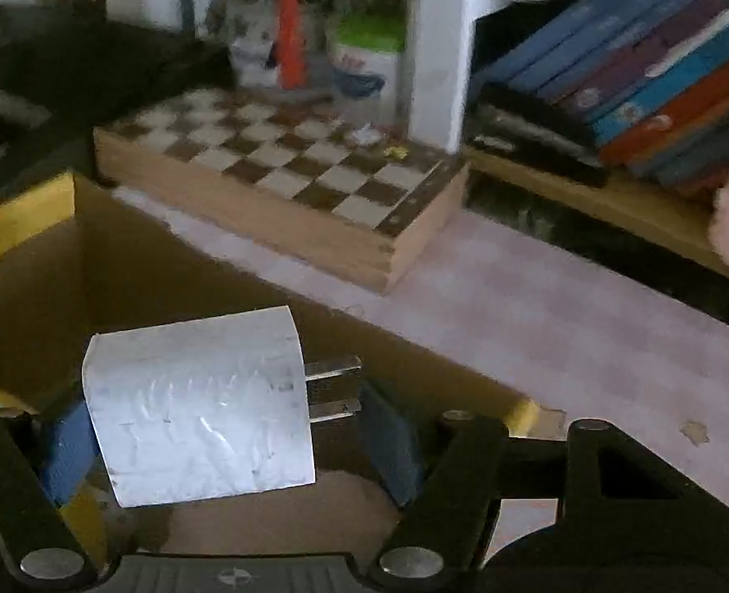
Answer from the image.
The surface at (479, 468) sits 3.3 inches from the camera.
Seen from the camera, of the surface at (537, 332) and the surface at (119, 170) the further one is the surface at (119, 170).
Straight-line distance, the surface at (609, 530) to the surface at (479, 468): 0.9 inches.
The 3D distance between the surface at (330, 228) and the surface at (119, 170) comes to 8.1 inches.
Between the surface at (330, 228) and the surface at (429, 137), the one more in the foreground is the surface at (330, 228).
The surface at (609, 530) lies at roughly 2.6 inches from the camera.
